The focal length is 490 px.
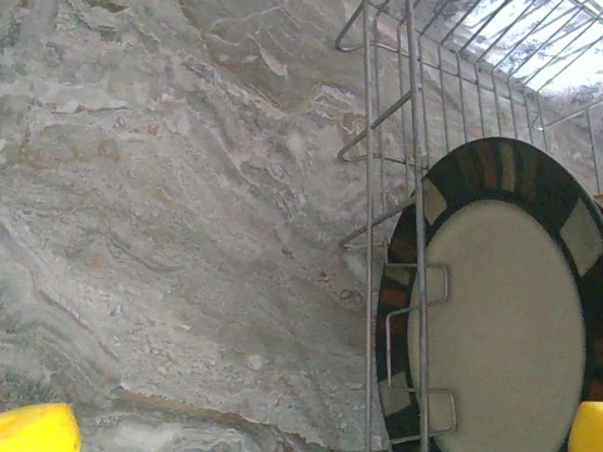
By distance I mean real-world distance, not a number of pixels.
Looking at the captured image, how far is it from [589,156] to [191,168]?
524mm

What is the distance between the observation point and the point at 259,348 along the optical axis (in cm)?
33.5

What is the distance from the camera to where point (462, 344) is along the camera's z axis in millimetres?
292

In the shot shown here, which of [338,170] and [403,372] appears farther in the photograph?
[338,170]

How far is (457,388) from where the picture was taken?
29.0 centimetres

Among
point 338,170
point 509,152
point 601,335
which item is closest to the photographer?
point 601,335

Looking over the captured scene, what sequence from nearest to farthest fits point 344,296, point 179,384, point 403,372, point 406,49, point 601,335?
point 601,335
point 179,384
point 403,372
point 344,296
point 406,49

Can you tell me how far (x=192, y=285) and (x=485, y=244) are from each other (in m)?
0.18

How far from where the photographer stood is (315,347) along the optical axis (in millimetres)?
355

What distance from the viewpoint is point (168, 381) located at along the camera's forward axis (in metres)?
0.30

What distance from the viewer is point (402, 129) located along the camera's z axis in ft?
1.51

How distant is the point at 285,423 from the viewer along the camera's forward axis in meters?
0.33

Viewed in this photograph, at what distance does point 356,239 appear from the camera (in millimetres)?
400

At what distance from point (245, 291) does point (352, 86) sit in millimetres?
216

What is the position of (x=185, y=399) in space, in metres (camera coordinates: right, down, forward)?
(-0.072, 0.107, 0.302)

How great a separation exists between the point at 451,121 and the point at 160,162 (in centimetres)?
30.3

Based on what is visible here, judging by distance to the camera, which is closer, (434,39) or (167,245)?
(167,245)

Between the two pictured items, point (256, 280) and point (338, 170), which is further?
point (338, 170)

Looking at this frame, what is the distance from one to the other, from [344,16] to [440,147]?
0.15m

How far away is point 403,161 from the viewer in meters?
0.45

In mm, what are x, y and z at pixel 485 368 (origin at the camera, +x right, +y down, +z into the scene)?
(104, 80, 271)

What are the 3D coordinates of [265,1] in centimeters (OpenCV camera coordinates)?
(-3.0, -18.8, 42.1)

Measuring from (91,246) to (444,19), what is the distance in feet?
1.37
